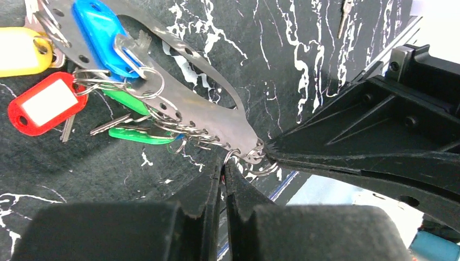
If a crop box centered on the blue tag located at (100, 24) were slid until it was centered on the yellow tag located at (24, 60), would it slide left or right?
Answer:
Left.
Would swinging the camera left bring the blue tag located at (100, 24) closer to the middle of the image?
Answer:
Yes.
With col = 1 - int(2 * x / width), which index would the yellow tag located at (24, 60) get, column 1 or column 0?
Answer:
Column 1.
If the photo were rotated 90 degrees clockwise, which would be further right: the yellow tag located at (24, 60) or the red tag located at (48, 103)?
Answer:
The yellow tag.
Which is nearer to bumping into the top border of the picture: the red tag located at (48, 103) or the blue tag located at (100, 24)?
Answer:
The blue tag.
